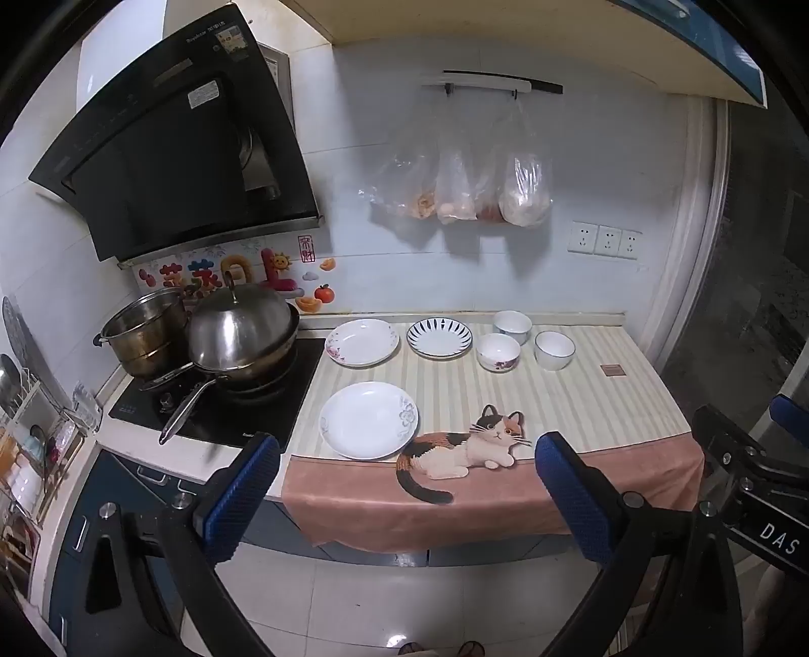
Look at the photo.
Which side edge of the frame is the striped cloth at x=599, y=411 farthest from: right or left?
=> Left.
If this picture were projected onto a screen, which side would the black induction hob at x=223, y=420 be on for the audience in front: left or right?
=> Left.
